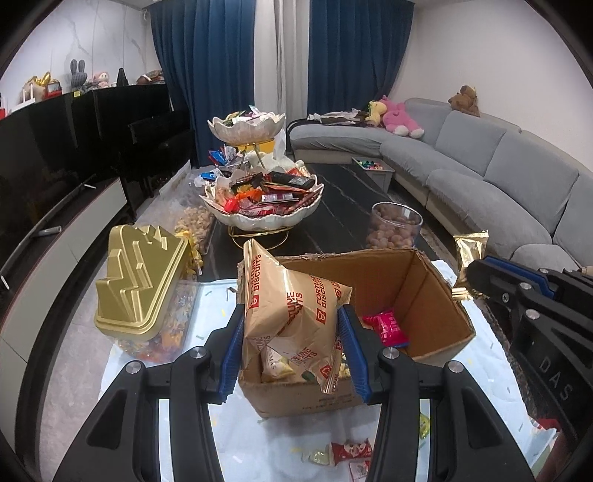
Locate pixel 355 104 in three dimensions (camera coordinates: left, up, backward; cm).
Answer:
(-71.9, 173.1, -219.6)

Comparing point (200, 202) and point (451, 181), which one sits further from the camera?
point (451, 181)

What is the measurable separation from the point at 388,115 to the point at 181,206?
2.34 m

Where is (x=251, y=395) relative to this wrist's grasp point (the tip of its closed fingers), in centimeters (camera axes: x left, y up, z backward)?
(3.5, -8.4, -2.9)

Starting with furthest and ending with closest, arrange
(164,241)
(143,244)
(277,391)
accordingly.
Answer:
(164,241)
(143,244)
(277,391)

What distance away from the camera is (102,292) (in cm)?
21.5

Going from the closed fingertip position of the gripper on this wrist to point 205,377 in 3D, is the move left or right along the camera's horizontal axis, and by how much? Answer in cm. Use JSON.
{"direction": "left", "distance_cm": 3.0}

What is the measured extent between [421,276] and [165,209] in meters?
0.49

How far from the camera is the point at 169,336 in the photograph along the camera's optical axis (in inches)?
11.14

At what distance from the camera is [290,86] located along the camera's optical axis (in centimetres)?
203.6

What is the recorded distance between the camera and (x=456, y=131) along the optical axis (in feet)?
4.53

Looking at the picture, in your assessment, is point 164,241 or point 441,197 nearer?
point 164,241

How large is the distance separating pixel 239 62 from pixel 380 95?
1.64m

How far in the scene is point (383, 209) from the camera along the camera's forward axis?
409mm

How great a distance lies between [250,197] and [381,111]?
2358 millimetres

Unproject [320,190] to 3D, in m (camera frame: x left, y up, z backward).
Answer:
(-0.062, 0.142, -0.510)

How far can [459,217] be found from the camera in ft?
2.96

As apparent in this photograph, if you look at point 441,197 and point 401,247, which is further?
point 441,197

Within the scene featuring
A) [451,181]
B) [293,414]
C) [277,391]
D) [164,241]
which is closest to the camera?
[277,391]

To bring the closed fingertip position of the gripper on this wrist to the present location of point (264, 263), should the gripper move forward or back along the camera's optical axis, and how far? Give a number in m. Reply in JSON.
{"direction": "back", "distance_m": 0.023}

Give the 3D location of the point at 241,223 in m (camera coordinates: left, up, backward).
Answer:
(0.101, 0.055, -0.434)

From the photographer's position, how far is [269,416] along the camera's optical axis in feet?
0.76

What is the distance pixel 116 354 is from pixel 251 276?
384 millimetres

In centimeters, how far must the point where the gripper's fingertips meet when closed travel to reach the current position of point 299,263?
13.8

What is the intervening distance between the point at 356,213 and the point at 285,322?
1.995 feet

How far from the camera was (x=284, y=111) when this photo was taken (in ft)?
7.03

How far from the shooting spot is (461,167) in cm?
125.2
